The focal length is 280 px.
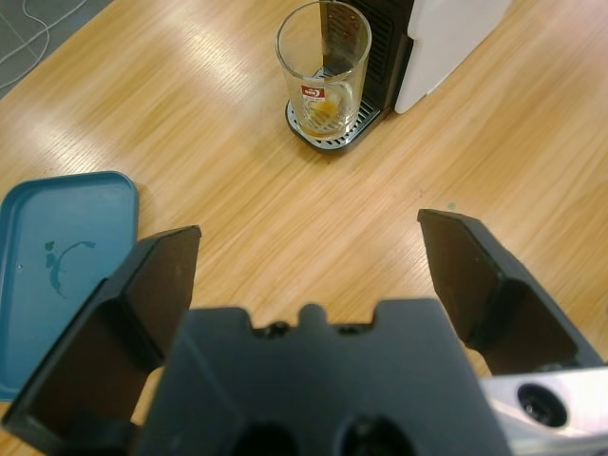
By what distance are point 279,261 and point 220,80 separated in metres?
0.234

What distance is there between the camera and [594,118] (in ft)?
0.962

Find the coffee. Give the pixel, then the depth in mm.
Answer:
(323, 113), 246 mm

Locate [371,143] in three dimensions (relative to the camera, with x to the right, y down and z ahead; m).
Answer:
(0.067, -0.112, 0.308)

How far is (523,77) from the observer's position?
0.309 m

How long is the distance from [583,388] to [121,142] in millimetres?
420

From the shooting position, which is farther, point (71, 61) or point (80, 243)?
point (71, 61)

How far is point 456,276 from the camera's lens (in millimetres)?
92

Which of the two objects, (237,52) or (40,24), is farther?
(40,24)

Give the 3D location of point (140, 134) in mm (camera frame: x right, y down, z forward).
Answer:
(-201, -132, 332)

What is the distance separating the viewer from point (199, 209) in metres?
0.309

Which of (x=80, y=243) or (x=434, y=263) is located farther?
(x=80, y=243)

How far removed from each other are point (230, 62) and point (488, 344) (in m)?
0.393

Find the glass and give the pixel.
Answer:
(323, 62)

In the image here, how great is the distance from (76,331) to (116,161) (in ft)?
1.111

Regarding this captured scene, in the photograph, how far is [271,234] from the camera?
297 mm

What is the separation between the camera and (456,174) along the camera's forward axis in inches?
11.57

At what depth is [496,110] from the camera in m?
0.304

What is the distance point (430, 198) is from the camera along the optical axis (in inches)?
11.47
